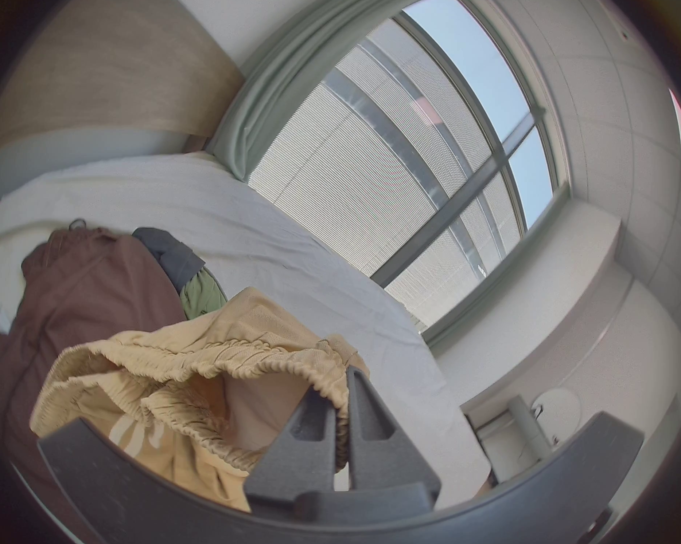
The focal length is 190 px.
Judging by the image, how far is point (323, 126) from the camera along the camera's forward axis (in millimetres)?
959

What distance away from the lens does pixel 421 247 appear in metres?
1.459

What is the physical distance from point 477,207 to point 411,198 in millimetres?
644

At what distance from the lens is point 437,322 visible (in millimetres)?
1886

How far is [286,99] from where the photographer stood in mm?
747

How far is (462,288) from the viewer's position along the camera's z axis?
1.826 meters

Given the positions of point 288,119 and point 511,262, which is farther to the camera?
point 511,262

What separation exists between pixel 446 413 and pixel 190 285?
1069 mm

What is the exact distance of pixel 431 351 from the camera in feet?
6.350

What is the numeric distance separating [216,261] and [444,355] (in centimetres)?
222.3

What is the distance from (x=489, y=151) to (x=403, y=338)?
1780mm

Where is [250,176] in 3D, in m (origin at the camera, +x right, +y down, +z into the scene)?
(-0.552, -0.593, 1.015)

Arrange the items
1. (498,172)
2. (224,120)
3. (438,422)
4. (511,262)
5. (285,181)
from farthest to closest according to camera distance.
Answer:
1. (511,262)
2. (498,172)
3. (285,181)
4. (224,120)
5. (438,422)

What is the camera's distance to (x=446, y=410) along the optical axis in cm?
70.8

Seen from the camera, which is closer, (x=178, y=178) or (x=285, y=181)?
(x=178, y=178)

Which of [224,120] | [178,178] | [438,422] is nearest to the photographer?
[178,178]

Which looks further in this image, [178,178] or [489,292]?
[489,292]

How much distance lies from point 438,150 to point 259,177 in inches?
51.28

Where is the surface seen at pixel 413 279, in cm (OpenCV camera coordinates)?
(65.3, 6.3, 162.6)

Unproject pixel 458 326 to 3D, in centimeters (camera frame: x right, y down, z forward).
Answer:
(131.6, 61.0, 185.0)

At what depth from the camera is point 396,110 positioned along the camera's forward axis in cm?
97.6

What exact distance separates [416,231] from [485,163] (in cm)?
92.2

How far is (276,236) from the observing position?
766 mm
